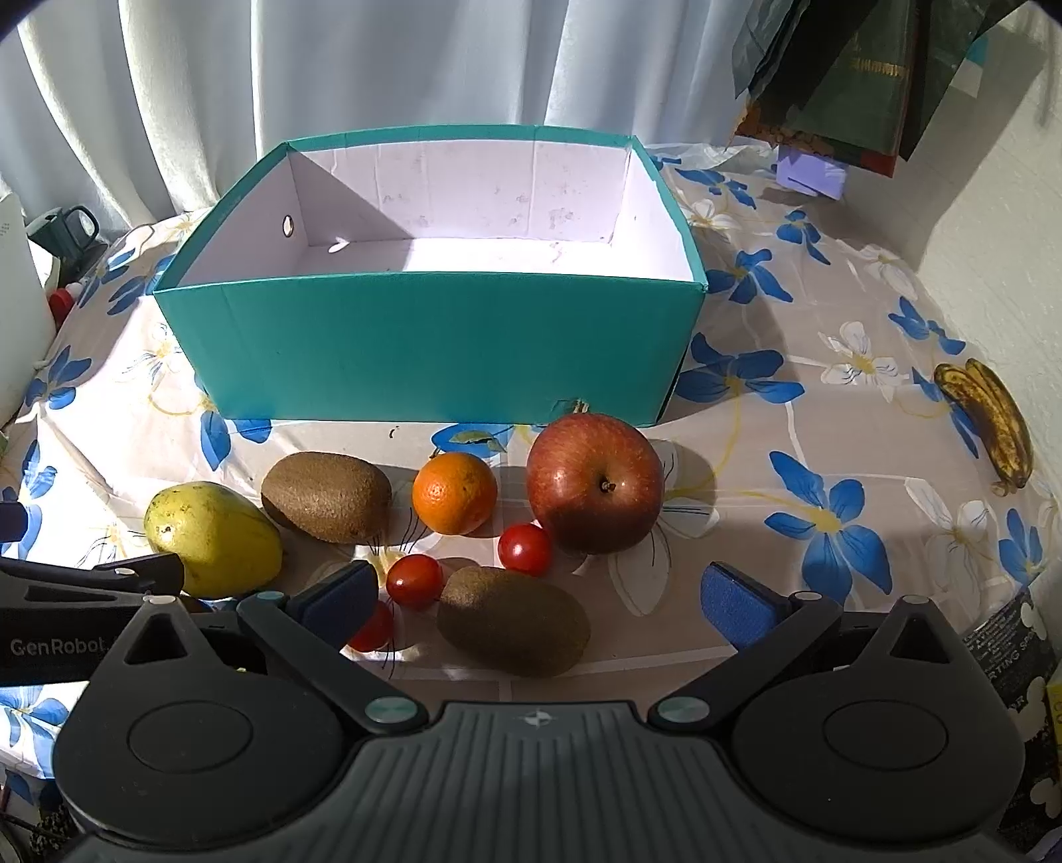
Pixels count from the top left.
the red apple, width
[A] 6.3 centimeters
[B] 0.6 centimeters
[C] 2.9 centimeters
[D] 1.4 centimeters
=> A
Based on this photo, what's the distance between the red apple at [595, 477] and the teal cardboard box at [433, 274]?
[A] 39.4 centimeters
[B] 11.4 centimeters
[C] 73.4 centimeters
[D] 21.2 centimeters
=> B
